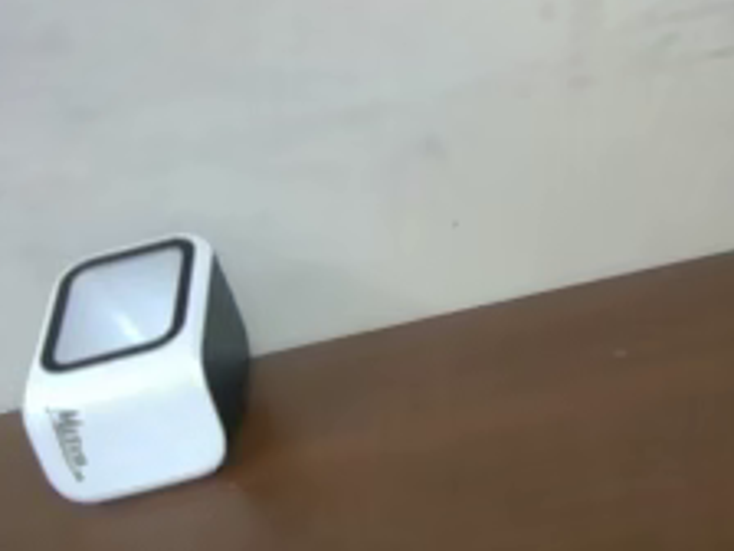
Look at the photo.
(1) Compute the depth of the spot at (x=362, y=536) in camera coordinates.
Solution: 460 millimetres.
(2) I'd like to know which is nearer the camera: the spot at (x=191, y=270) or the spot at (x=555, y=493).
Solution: The spot at (x=555, y=493).
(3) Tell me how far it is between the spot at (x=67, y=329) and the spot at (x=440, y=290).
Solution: 202 millimetres.
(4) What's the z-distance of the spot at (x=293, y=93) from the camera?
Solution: 619 millimetres.
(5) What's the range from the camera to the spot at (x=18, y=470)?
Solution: 637 millimetres.
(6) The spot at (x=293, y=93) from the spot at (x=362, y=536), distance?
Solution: 265 millimetres.
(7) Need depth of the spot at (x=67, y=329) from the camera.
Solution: 590 millimetres.
